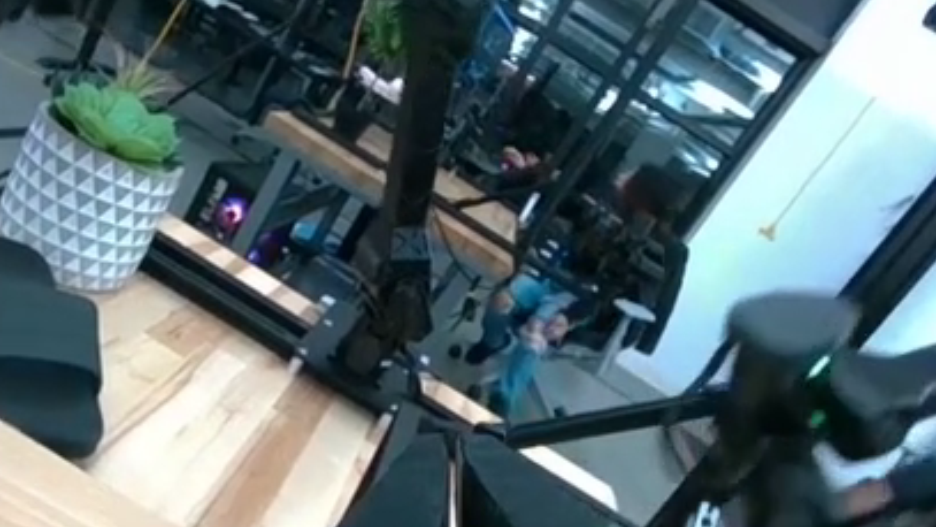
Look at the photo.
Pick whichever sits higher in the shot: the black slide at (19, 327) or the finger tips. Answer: the black slide at (19, 327)
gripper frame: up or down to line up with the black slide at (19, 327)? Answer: down
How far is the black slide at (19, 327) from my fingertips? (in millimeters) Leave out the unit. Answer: 435
